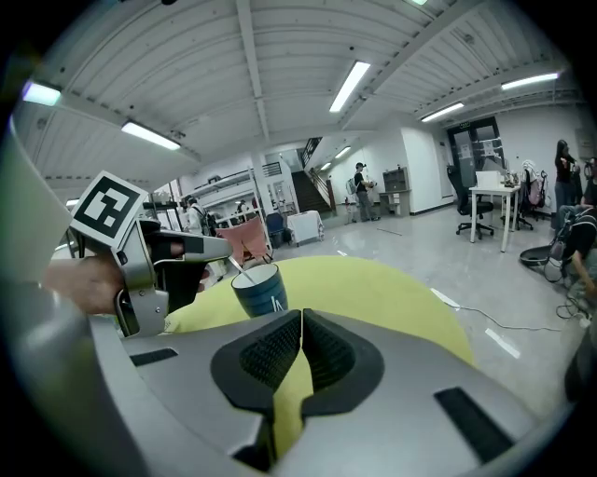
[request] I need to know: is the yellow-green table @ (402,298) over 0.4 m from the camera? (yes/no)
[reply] No.
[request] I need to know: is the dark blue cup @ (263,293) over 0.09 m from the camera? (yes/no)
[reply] Yes.
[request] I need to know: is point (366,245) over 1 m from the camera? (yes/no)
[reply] Yes.
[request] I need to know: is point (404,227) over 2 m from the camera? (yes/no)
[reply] Yes.
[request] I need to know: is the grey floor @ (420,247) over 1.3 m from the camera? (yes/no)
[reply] Yes.
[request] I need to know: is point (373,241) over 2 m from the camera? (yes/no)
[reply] Yes.
